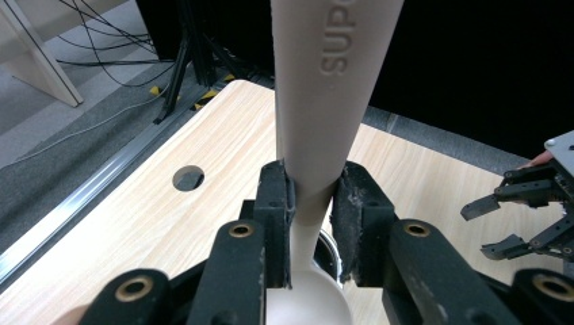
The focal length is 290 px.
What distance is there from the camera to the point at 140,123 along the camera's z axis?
57.81 inches

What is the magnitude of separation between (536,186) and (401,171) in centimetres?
18.9

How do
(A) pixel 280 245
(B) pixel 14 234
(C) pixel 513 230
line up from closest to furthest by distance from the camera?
(A) pixel 280 245, (C) pixel 513 230, (B) pixel 14 234

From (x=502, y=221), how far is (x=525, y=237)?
0.033 m

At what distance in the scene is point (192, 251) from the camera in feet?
1.289

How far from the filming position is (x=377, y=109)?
146.7cm

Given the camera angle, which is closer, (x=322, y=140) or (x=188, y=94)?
(x=322, y=140)

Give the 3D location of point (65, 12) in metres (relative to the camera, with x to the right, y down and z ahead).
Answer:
(-1.020, -0.691, 1.342)

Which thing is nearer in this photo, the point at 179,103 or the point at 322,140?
the point at 322,140

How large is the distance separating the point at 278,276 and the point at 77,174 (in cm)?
151.0

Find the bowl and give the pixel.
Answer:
(307, 299)

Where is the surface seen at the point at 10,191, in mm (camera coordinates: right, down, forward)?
(-1151, 120, 1213)

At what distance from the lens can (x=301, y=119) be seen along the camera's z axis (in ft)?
0.239

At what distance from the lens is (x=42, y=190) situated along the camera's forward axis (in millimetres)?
1223

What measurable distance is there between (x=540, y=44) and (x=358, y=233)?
1.174m

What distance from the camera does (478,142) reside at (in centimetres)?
134.0

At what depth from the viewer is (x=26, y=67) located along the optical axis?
1489 mm

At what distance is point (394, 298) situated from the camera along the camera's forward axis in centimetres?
7.0
